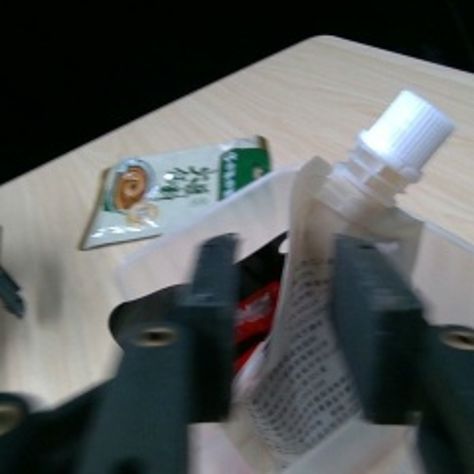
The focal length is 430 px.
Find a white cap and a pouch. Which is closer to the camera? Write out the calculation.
White cap: pixel (407, 127), depth: about 9.4 cm
Pouch: pixel (318, 316), depth: about 11.6 cm
Compare the depths: 9.4 < 11.6
Closer to the camera: white cap
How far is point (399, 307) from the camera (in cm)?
7.2
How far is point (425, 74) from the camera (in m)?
0.469
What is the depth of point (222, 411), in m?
0.079
